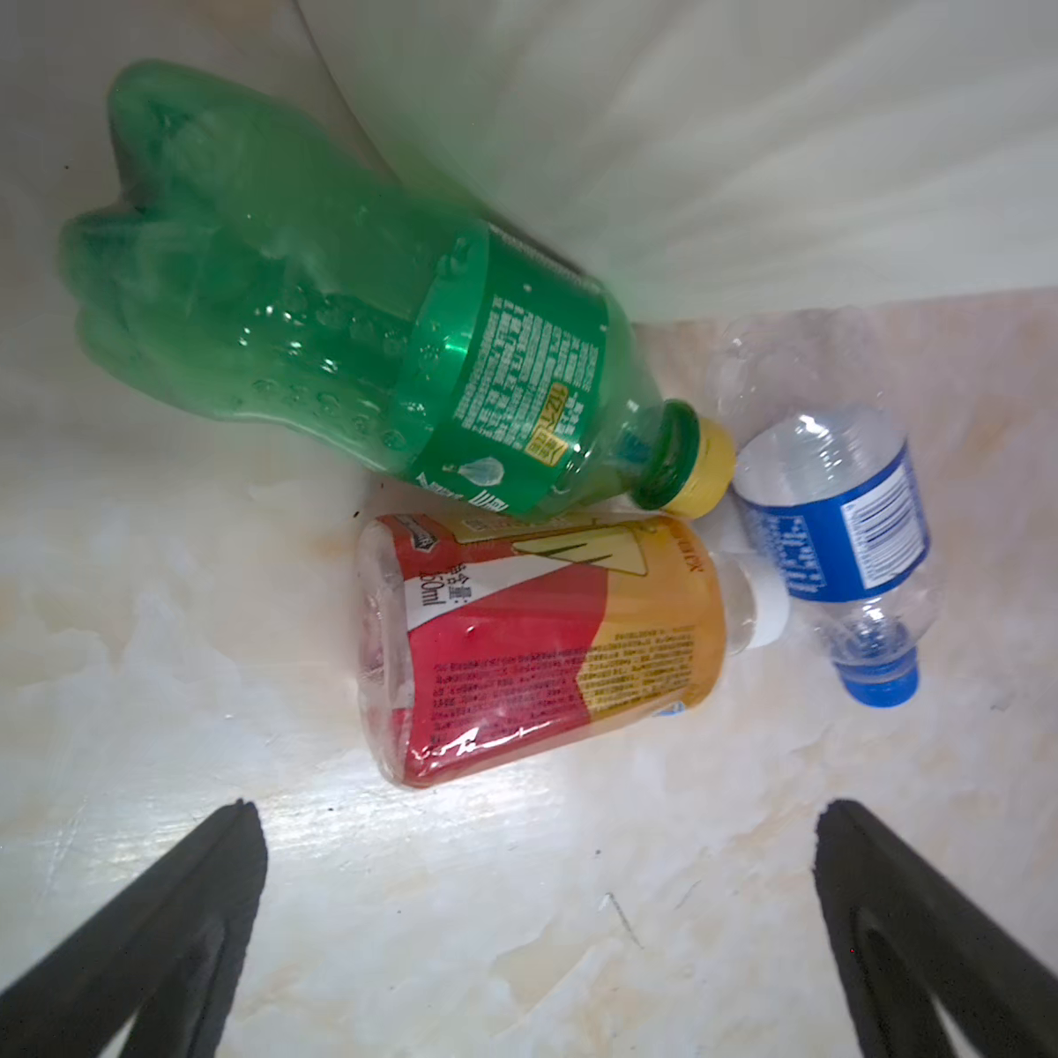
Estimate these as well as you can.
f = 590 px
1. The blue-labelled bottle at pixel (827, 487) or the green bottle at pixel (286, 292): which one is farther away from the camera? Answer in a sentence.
Between the green bottle at pixel (286, 292) and the blue-labelled bottle at pixel (827, 487), the one that lies farther from the camera is the blue-labelled bottle.
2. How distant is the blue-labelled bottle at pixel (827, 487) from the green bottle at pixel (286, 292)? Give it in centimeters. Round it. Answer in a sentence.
The distance of the green bottle at pixel (286, 292) from the blue-labelled bottle at pixel (827, 487) is about 16 centimeters.
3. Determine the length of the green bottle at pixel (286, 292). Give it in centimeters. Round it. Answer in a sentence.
At full length, the green bottle at pixel (286, 292) measures close to 14 centimeters.
